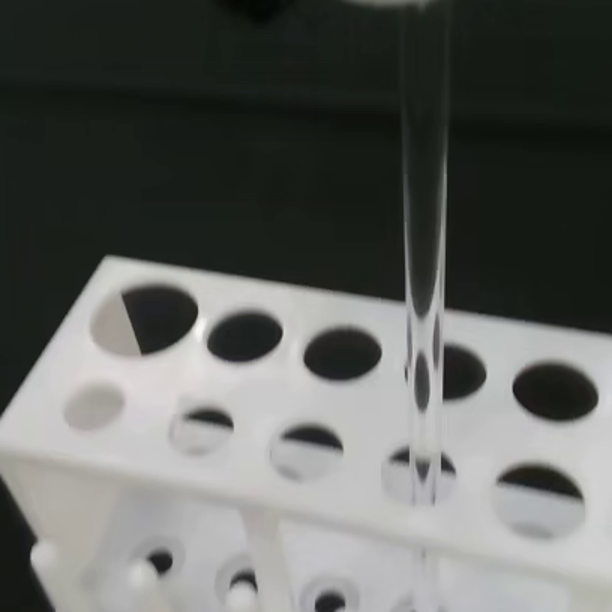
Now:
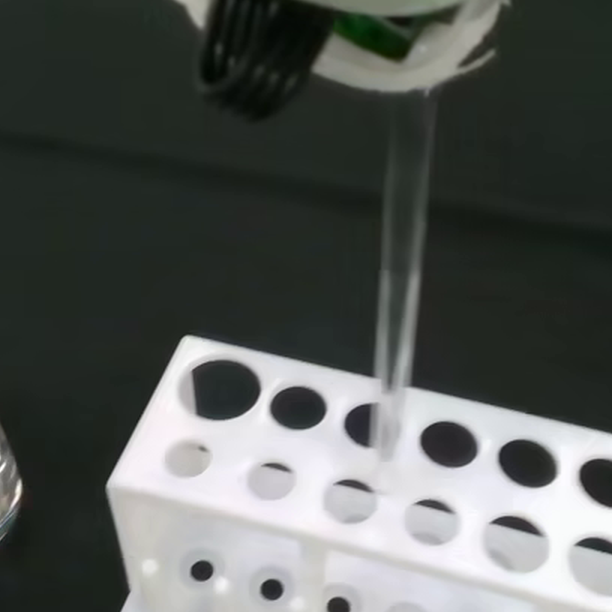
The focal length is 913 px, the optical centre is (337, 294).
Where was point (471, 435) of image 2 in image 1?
[476, 359]
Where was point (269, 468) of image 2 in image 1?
[201, 416]
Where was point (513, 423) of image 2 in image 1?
[533, 339]
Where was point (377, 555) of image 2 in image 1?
[340, 524]
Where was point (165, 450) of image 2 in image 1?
[65, 398]
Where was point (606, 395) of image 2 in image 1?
out of view
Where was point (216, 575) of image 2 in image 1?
[175, 566]
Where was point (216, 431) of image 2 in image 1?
[134, 371]
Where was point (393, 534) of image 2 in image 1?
[364, 494]
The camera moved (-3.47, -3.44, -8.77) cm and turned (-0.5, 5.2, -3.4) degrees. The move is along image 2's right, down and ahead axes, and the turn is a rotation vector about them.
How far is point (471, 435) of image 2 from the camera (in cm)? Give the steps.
Same point in image 1: (476, 359)
Lens distortion: small
With the camera's turn undone = (476, 359) rotated by (0.5, -5.2, 3.4) degrees = (388, 356)
Parallax in x = 388 - 471 = -83 px
Pixels from centre = 388 - 337 = 51 px
Depth = (focal length * move right - pixels from centre * move ahead) / parallax = (913 * (-3.47) - 51 * (-8.77)) / (-83) = (-3168.11 - (-447.27)) / (-83) = -2720.84 / (-83) = 32.8 cm
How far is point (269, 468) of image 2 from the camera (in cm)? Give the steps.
Same point in image 1: (201, 416)
Lens distortion: small
With the camera's turn undone = (201, 416) rotated by (0.5, -5.2, 3.4) degrees = (108, 399)
Parallax in x = 108 - 269 = -161 px
Pixels from centre = 108 - 337 = -229 px
Depth = (focal length * move right - pixels from centre * move ahead) / parallax = (913 * (-3.47) - (-229) * (-8.77)) / (-161) = (-3168.11 - 2008.33) / (-161) = -5176.44 / (-161) = 32.2 cm
